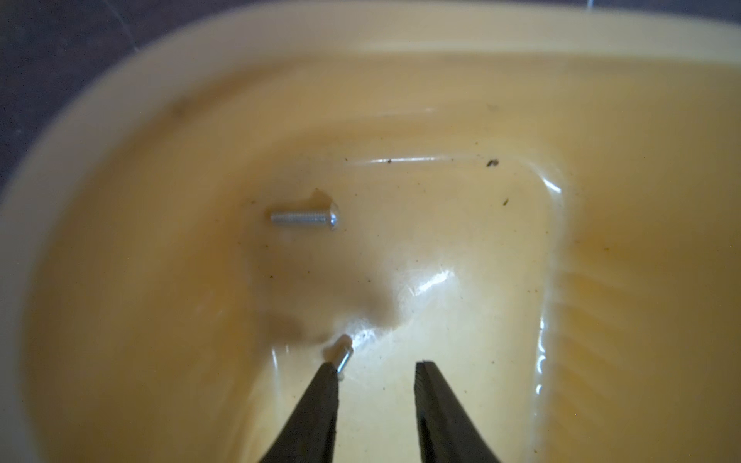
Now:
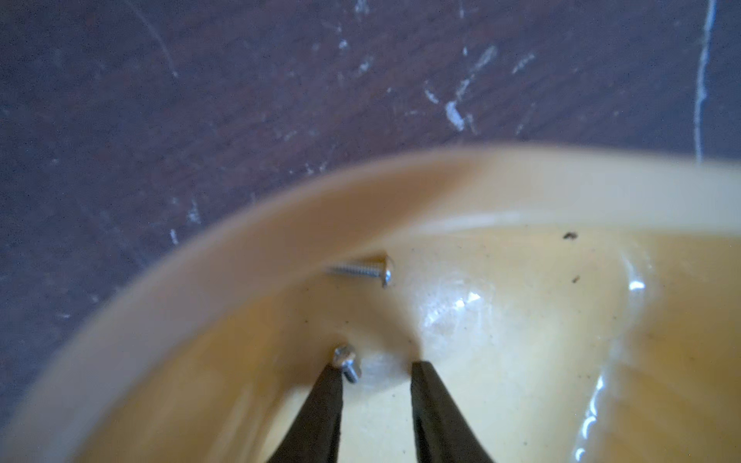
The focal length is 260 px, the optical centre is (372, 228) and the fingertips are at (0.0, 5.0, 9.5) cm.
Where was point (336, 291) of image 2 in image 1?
[293, 244]
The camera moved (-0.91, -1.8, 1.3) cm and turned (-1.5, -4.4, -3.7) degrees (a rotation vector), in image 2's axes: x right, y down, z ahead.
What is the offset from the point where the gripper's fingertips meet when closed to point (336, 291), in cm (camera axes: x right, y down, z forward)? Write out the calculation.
Match in image 1: (293, 244)
Lens distortion: small
Corrected for the turn = (293, 244) rotated by (1.5, 4.4, 3.7) degrees = (314, 233)
Disparity in y = 233 - 291 = -58 px
Pixels from centre = 233 - 228 = 5 px
Depth = (focal length * move down - pixels from centre * move ahead) / disparity = (260 * (-1.8) - 5 * 1.3) / (-58) = (-468 - 6.5) / (-58) = -474.5 / (-58) = 8.2 cm
Right of the camera = (x - centre x) * depth / focal length = (336 - 372) * 8.2 / 260 = -1.1 cm
Down from the camera = (y - centre y) * depth / focal length = (291 - 228) * 8.2 / 260 = 2.0 cm
Offset = (right, down, depth) - fingertips = (-1.1, 2.0, 8.2) - (0.0, 5.0, 9.5) = (-1.1, -3.0, -1.3) cm
Between the fingers? no
